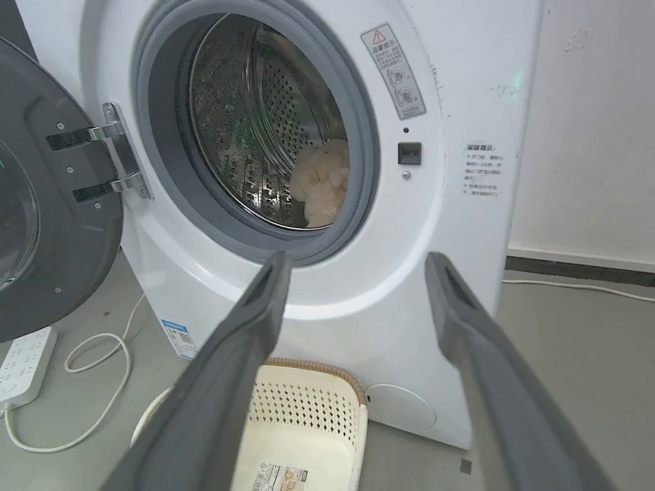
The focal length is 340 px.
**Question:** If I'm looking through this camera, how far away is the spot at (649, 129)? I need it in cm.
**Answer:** 59.4 centimetres

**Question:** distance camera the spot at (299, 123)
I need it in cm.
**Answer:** 73.3 centimetres

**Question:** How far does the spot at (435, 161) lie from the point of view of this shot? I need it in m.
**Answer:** 0.310 metres

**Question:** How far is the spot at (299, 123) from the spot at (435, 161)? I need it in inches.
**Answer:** 19.3 inches

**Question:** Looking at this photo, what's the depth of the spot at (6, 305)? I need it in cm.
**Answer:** 49.9 centimetres

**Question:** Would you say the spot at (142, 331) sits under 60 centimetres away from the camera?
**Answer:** no

